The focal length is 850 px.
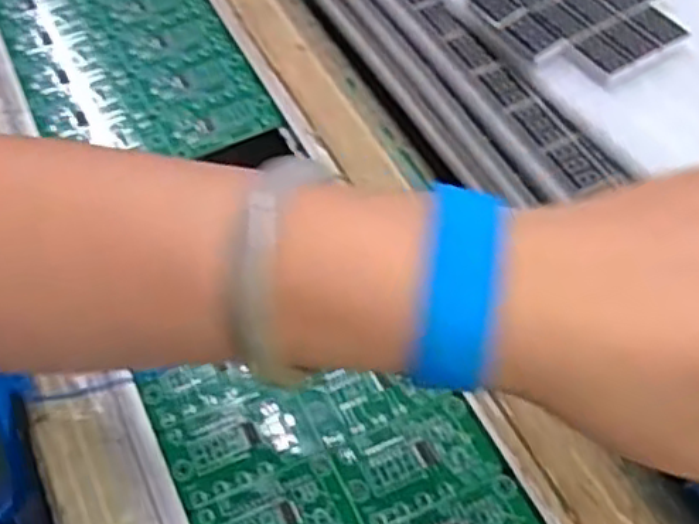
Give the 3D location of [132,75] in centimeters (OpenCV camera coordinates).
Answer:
(-13.0, -11.2, 49.6)

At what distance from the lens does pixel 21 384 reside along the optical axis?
14.09 inches

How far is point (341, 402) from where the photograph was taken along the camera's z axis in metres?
0.380

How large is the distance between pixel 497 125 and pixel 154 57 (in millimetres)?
230

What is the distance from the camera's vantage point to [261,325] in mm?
242

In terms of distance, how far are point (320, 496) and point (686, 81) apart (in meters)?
0.229

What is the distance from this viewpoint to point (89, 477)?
1.142 feet

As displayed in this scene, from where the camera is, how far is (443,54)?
400 mm

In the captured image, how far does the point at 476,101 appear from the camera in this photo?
0.389m

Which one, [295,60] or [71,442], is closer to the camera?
[71,442]

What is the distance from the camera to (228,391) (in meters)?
0.381

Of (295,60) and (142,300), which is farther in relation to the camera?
(295,60)

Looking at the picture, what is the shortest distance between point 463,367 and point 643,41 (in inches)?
8.32

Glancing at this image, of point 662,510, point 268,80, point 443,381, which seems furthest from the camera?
point 268,80

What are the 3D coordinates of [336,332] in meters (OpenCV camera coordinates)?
(-0.004, 0.019, 0.244)

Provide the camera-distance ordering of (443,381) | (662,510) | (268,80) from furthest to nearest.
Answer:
(268,80) → (662,510) → (443,381)

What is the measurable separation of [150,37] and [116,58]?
1.05 inches

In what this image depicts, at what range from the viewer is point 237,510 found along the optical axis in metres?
0.354

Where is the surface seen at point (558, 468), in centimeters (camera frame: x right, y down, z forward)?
(8.0, 8.0, 35.9)

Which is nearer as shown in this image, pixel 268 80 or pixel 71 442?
pixel 71 442

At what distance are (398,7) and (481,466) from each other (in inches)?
8.58

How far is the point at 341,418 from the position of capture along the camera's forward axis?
377 mm

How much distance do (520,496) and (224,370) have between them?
0.436 ft
